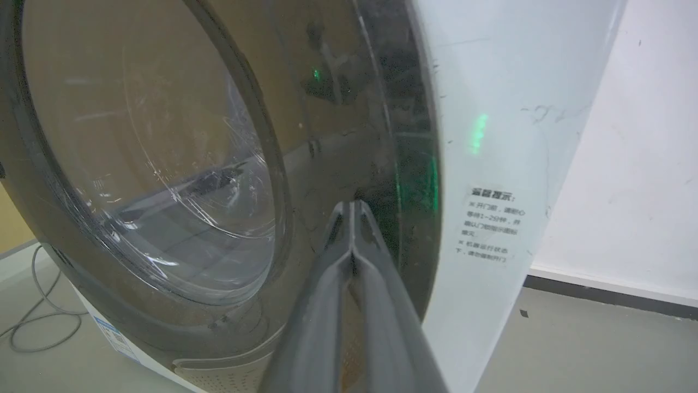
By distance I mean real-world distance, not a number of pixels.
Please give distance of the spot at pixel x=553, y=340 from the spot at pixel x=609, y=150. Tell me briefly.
About 44.6 cm, straight-line.
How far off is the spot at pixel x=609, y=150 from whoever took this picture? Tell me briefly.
It's roughly 53.6 cm from the lens.
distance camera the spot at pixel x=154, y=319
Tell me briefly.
I'd say 28.9 cm.
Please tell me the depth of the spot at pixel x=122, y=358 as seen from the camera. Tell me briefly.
The depth is 53.2 cm.
